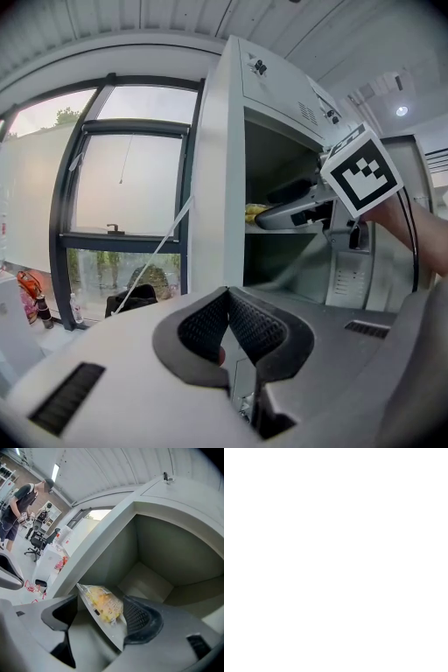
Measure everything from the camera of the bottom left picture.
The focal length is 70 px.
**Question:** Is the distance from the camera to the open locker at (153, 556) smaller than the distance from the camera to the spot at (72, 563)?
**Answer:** no

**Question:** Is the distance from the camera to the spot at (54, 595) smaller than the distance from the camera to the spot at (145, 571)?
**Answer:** yes

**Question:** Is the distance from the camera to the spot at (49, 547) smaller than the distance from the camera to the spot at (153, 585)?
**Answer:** no

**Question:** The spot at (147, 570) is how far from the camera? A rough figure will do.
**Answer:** approx. 416mm

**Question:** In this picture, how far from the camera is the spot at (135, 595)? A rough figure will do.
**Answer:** approx. 384mm

